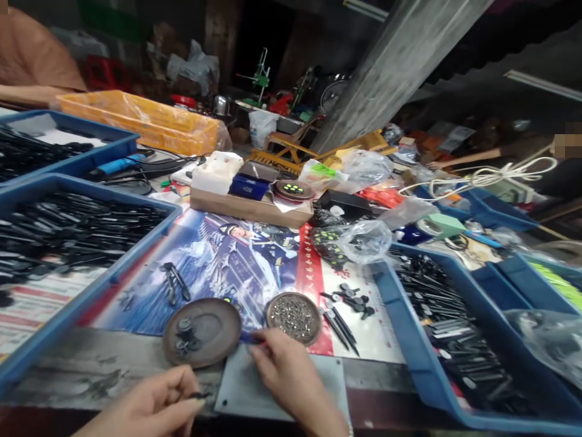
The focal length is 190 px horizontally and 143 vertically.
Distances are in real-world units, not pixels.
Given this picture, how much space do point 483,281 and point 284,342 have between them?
2.883 feet

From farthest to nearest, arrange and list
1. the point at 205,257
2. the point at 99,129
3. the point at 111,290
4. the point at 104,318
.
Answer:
the point at 99,129 → the point at 205,257 → the point at 111,290 → the point at 104,318

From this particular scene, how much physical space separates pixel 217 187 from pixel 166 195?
16.2 centimetres

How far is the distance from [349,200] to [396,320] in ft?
1.554

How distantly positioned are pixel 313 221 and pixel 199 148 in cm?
60.4

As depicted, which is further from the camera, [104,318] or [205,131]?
[205,131]

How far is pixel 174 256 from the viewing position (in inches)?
15.40

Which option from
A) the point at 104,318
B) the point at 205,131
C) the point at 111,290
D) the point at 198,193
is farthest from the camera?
the point at 205,131

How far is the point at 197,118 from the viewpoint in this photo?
886 mm

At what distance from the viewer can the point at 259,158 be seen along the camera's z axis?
1.495 meters

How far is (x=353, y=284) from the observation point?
1.683 ft

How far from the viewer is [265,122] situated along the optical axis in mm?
2169

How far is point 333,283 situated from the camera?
48.9cm

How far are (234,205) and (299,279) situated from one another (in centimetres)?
30.1

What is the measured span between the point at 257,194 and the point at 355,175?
1.992 feet

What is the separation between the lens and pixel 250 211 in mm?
536

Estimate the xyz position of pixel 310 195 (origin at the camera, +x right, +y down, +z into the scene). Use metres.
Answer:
(0.051, -0.085, 0.546)

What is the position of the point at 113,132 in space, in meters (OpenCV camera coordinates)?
(-0.596, -0.381, 0.585)

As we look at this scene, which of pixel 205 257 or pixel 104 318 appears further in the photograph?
pixel 205 257

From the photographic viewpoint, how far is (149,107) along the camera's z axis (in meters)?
0.855

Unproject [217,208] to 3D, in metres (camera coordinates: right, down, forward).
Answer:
(-0.211, -0.038, 0.524)

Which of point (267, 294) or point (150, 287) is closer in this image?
point (150, 287)

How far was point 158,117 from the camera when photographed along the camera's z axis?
2.956ft
